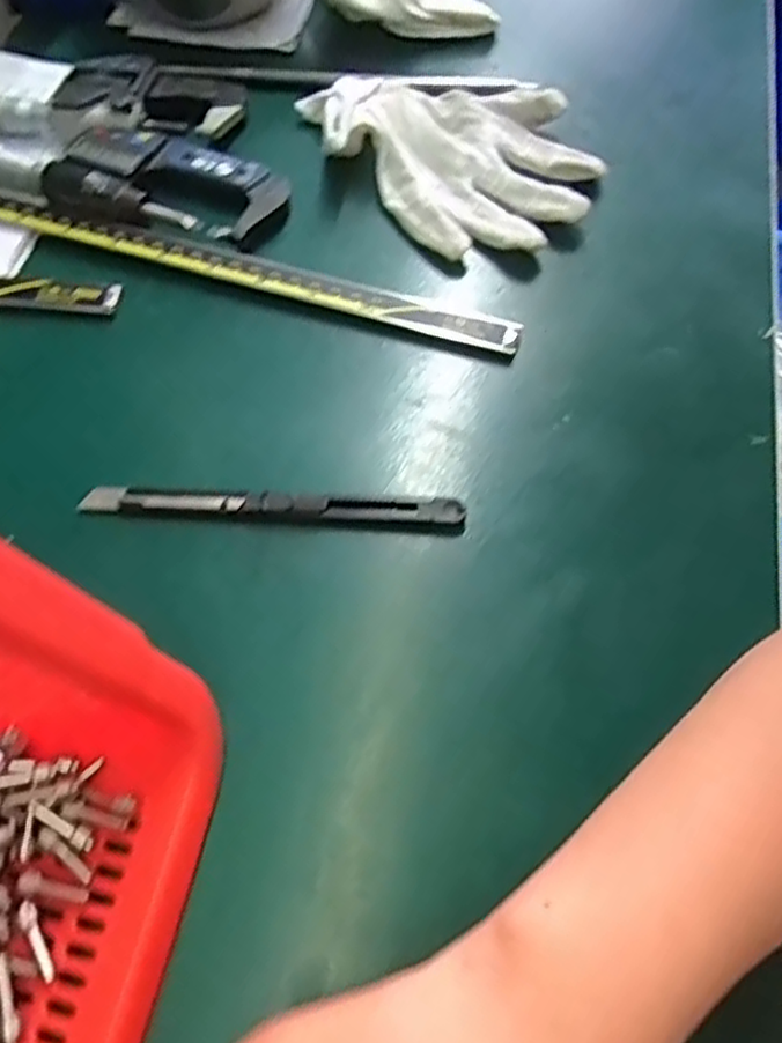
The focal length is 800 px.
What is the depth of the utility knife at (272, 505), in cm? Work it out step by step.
Edges: (82, 500), (466, 515)
Physical size parallel to the image plane ≈ 15.4 cm
Size in the image = √((466 − 82)² + (515 − 500)²) = 384 px
Depth = focal length × physical size ÷ size in the image = 800 × 15.4 ÷ 384 = 32.1 cm
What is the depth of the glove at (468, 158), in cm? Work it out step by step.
Edges: (325, 152), (606, 168)
Physical size parallel to the image plane ≈ 14.5 cm
Size in the image = √((606 − 325)² + (168 − 152)²) = 281 px
Depth = focal length × physical size ÷ size in the image = 800 × 14.5 ÷ 281 = 41.3 cm
